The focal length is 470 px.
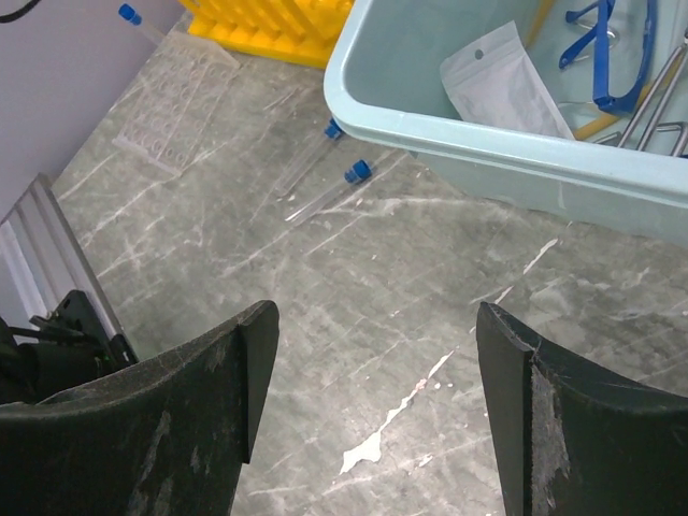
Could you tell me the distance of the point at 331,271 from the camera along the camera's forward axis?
36.9 cm

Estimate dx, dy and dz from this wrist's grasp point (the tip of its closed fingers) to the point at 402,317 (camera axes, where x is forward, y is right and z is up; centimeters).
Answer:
(18.0, 3.1, -2.4)

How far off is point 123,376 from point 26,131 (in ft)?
1.998

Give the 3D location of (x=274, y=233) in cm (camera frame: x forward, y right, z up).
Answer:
(40.8, -5.8, 2.1)

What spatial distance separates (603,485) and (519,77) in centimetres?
28.2

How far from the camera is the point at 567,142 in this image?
15.7 cm

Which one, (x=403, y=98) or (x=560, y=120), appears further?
(x=560, y=120)

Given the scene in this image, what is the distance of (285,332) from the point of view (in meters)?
0.377

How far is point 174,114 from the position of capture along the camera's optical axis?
516 millimetres

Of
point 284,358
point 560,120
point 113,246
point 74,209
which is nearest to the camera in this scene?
point 560,120

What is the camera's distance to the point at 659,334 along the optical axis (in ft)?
0.807

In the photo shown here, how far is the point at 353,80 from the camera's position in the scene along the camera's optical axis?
8.69 inches

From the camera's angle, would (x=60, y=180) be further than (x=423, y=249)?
Yes

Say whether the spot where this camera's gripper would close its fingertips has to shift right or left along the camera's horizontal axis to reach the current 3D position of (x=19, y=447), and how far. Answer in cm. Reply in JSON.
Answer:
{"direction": "left", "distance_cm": 4.4}

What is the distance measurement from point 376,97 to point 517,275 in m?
0.147

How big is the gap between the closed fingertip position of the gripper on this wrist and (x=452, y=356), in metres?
0.173

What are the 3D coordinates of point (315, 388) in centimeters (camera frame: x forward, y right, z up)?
(35.1, -2.0, -9.7)

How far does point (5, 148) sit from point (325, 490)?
0.539 m

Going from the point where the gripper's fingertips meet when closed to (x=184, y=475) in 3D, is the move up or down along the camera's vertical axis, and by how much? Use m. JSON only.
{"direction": "down", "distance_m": 0.021}

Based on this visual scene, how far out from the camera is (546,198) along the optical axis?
25.2cm

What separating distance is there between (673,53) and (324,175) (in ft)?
0.858

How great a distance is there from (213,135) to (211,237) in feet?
0.354

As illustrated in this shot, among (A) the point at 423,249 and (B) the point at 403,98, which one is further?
(A) the point at 423,249

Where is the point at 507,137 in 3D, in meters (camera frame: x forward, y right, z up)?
(0.169, 0.061, 0.045)

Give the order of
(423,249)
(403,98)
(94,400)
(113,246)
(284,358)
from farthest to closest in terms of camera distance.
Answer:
1. (113,246)
2. (284,358)
3. (423,249)
4. (403,98)
5. (94,400)

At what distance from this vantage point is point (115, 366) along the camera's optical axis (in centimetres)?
45.6

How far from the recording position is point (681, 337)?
0.789 ft
